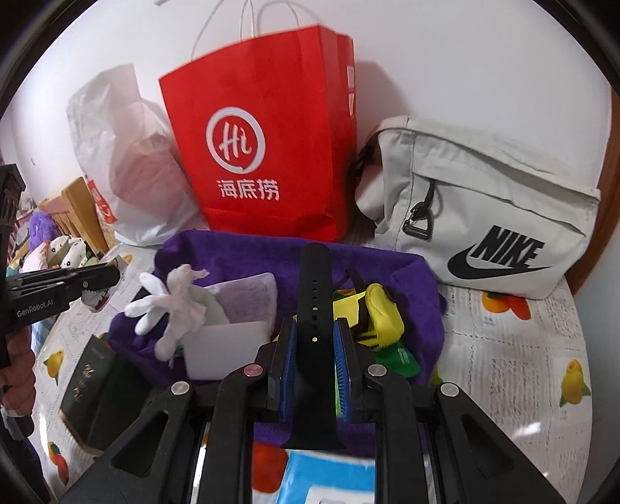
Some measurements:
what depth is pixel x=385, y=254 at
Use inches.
Pixel x=385, y=254 sits 10.1 in from the camera.
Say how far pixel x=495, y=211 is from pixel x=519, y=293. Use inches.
Pixel x=495, y=211 and pixel x=519, y=293 are 5.0 in apart.
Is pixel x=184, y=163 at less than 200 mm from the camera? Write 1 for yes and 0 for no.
0
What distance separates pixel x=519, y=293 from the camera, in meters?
The depth of pixel x=519, y=293 is 0.221 m.
